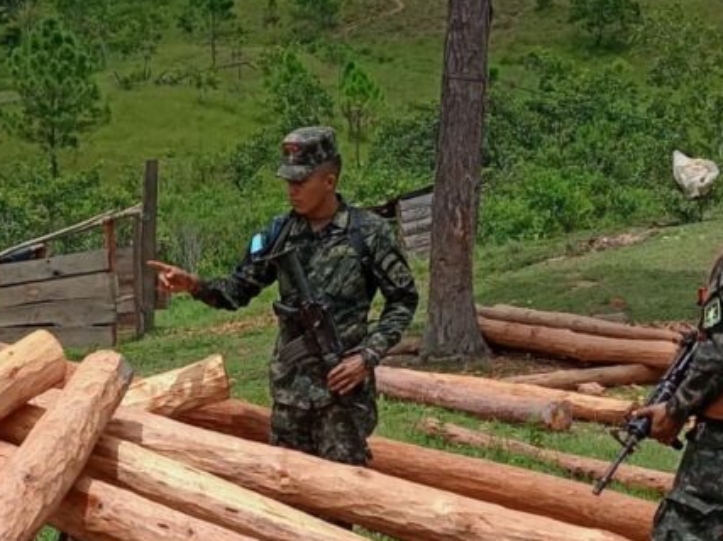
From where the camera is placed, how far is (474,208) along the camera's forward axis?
39.8 feet

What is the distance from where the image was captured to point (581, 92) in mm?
37897

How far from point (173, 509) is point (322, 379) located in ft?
3.70

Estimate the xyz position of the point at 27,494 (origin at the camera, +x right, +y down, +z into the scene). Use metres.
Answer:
(-1.10, 0.74, 4.46)

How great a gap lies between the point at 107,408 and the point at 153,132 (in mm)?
35303

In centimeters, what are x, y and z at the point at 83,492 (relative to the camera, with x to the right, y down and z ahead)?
(-99, 79, 483)

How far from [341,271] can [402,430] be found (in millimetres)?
3427

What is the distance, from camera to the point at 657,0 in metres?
51.3

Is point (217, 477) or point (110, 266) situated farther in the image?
point (110, 266)

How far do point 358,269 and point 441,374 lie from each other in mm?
5044

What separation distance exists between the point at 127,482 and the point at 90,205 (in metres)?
22.7

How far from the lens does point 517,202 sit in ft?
86.4

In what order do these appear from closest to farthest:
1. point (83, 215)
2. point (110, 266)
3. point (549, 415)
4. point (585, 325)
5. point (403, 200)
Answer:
point (549, 415) → point (585, 325) → point (110, 266) → point (403, 200) → point (83, 215)

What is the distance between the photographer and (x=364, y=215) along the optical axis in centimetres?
575

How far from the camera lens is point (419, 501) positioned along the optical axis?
519 centimetres

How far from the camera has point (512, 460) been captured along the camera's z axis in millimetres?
7995

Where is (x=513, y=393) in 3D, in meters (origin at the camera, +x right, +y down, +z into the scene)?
(1.02, 0.84, 9.51)

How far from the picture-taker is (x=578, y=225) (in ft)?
83.5

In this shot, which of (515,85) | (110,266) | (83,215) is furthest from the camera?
(515,85)

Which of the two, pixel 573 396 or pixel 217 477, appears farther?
pixel 573 396

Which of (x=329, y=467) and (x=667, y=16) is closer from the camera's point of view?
(x=329, y=467)

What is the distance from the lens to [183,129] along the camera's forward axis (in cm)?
3985

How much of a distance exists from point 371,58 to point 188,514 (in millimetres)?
42145
